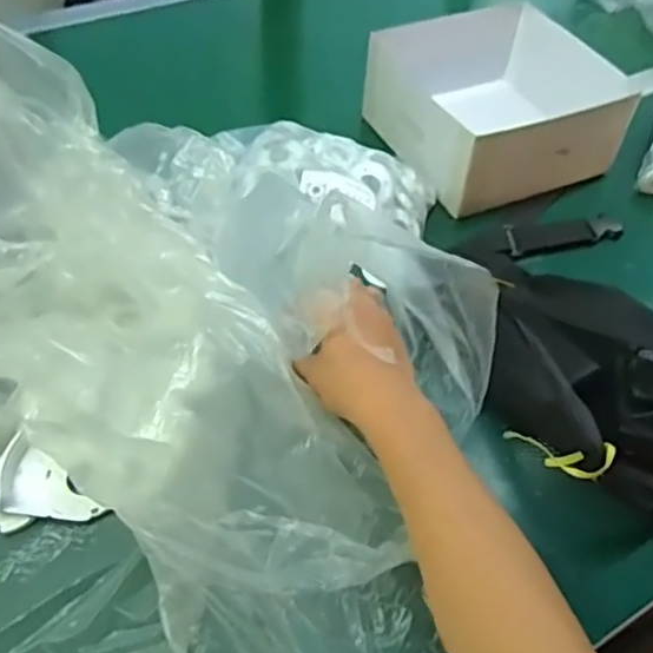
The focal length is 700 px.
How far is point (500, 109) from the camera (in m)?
0.693
